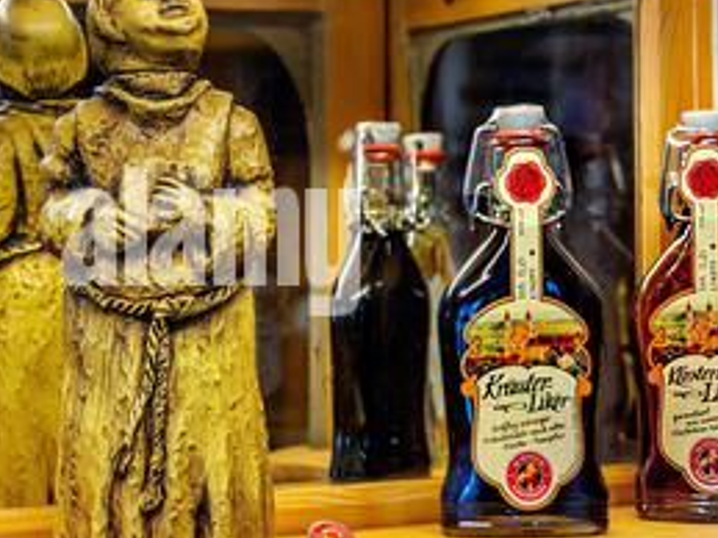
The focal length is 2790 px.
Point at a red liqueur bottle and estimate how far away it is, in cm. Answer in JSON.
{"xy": [708, 336], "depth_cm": 144.9}
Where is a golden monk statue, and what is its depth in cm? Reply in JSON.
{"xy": [159, 300], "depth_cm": 127.6}
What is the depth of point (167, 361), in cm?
127.8
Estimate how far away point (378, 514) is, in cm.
148.1
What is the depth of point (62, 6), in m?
1.42
